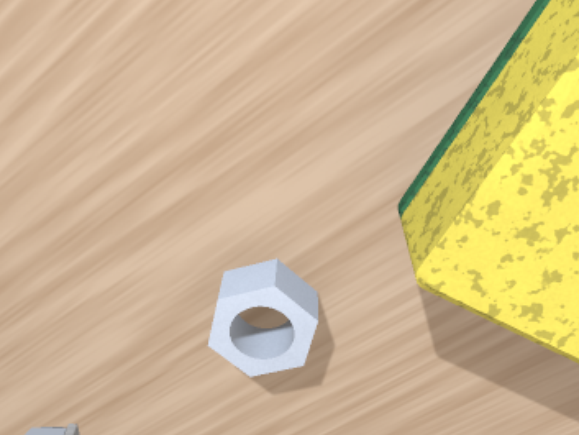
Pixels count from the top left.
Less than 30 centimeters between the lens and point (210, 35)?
Yes
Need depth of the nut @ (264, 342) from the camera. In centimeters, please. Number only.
17.4
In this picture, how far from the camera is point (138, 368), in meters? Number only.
0.188
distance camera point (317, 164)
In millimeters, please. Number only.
158
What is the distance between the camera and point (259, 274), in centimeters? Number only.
16.4
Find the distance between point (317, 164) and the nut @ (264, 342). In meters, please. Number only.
0.051
